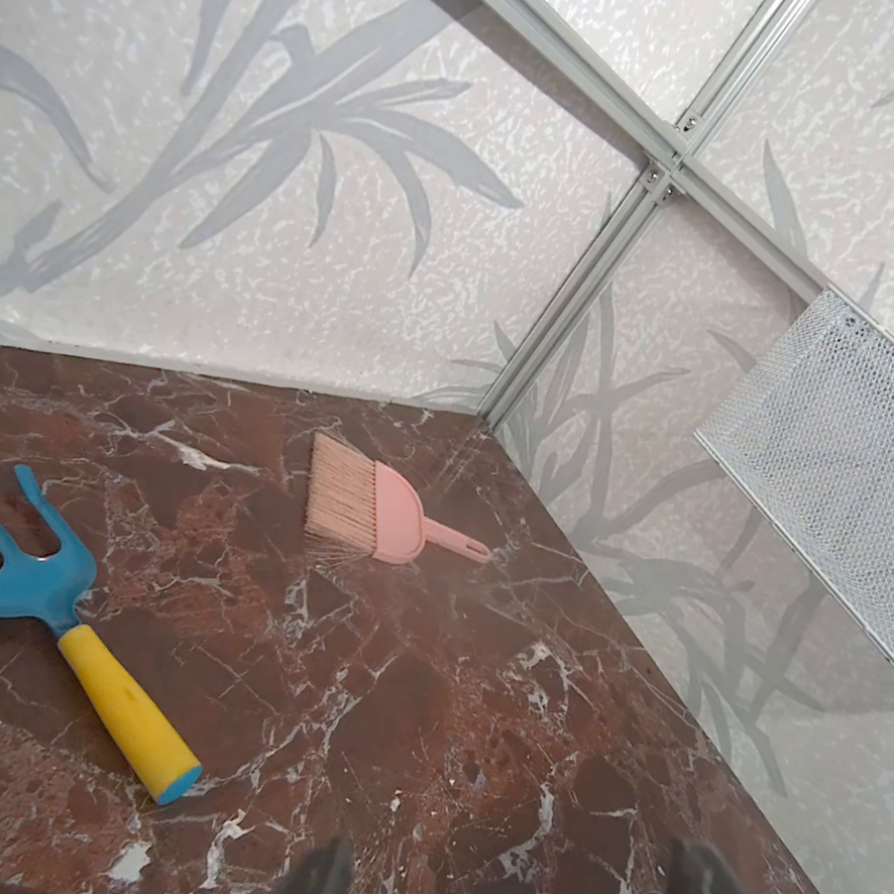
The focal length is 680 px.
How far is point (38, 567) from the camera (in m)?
0.388
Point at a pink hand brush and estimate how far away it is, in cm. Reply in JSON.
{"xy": [364, 506], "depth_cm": 61.7}
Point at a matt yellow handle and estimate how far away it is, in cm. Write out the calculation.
Location: (149, 741)
Opposite edges: (70, 631), (185, 791)
Size in the image = √((185 - 70)² + (791 - 631)²) = 197 px
Actual size ≈ 10.3 cm
Depth = focal length × actual size / size in the image = 680 × 10.3 / 197 = 35.6 cm
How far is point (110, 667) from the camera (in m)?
0.365
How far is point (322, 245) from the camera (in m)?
0.647
